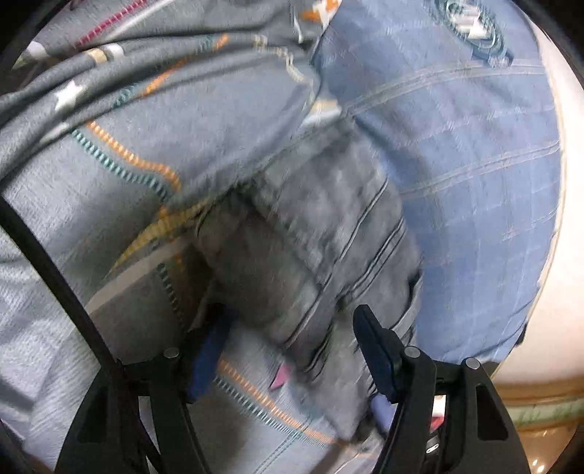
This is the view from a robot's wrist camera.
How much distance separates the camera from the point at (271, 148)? About 13.5 cm.
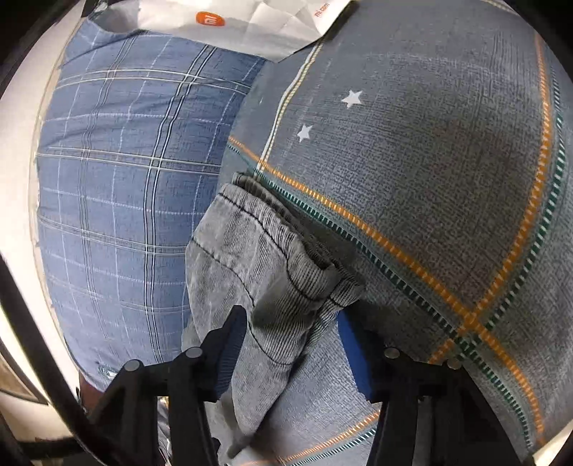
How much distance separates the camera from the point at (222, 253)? About 18.6 cm.
